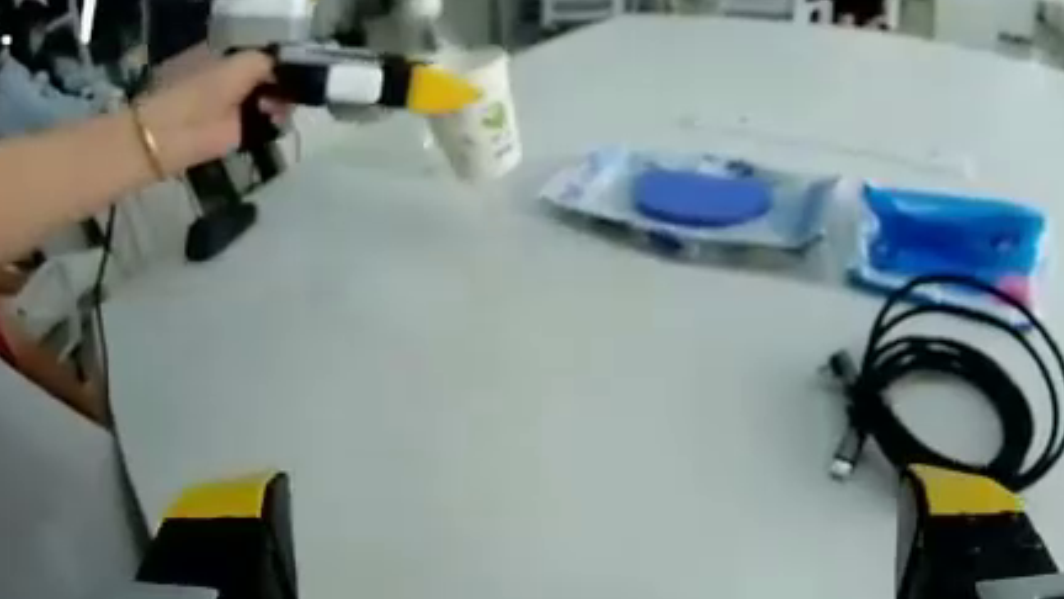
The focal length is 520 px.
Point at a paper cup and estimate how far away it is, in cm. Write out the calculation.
Location: (479, 139)
Edge pixels: (429, 122), (512, 110)
Size in the image = sqrt((512 - 429)^2 + (122 - 110)^2) = 84 px
Actual size: about 5.7 cm
Distance from the camera = focal length * actual size / size in the image = 520 * 5.7 / 84 = 35.3 cm
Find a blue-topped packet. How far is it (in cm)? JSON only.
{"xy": [594, 188], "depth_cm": 41.2}
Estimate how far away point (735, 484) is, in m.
0.197
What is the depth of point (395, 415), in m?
0.254
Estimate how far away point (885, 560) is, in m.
0.152
